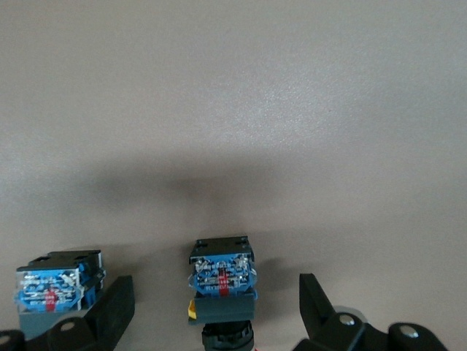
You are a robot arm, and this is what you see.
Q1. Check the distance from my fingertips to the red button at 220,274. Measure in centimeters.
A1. 1.0

